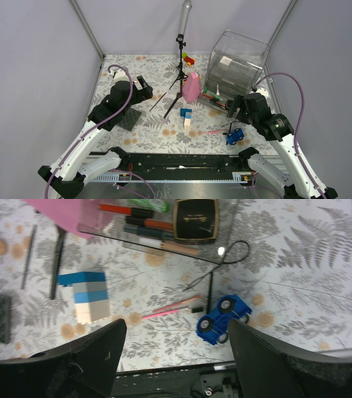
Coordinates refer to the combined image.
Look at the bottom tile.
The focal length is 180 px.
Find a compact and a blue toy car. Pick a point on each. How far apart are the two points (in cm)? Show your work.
Compact: at (195, 219), depth ≈ 25.6 cm
Blue toy car: at (224, 319), depth ≈ 30.7 cm
Gap in the image plane ≈ 15.9 cm
Depth gap = 30.7 − 25.6 = 5.1 cm
Distance = √(gap in the image plane² + depth gap²) = √(15.9² + 5.1²) = 16.7 cm
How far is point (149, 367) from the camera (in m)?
0.39
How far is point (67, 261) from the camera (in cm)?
41.2
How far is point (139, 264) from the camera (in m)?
0.37
